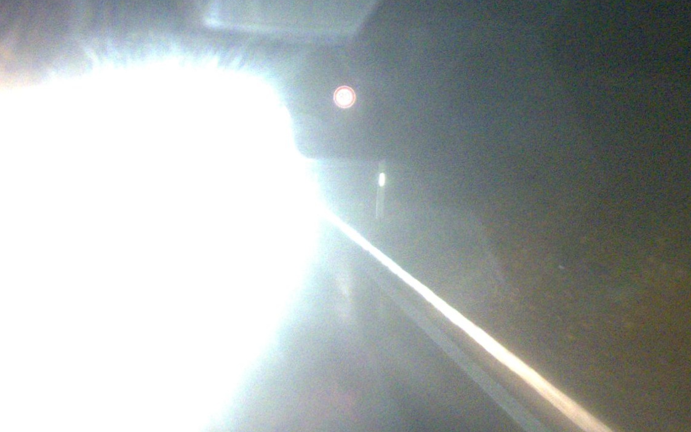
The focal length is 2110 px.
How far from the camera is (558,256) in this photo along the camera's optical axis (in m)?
19.9

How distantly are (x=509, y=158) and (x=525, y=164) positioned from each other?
1.94 ft

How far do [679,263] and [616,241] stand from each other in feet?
10.5

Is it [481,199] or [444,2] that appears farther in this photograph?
[444,2]

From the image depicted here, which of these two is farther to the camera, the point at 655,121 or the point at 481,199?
the point at 481,199

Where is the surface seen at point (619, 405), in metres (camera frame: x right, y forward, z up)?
(1.53, 11.87, -1.05)

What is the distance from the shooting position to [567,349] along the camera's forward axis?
14333 mm

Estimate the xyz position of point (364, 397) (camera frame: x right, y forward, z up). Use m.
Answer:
(0.51, 57.83, -4.94)

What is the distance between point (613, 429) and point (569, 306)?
592 cm

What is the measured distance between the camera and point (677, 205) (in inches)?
674

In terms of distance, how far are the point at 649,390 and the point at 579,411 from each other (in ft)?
2.64

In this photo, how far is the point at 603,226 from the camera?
19.1 metres

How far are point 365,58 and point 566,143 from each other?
3515cm

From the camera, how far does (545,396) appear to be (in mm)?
12241

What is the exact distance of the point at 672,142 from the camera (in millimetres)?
20605

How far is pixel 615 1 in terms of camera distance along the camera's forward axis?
107 ft

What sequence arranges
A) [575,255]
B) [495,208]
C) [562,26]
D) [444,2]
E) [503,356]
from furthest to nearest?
1. [444,2]
2. [562,26]
3. [495,208]
4. [575,255]
5. [503,356]

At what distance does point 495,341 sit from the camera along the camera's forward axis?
15.8 m

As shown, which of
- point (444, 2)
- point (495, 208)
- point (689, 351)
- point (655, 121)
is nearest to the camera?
point (689, 351)

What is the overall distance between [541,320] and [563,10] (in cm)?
2103

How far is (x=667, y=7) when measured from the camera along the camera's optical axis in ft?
98.9

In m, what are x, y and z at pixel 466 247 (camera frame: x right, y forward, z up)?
(1.33, 23.32, -0.34)

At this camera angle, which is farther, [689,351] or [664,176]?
[664,176]
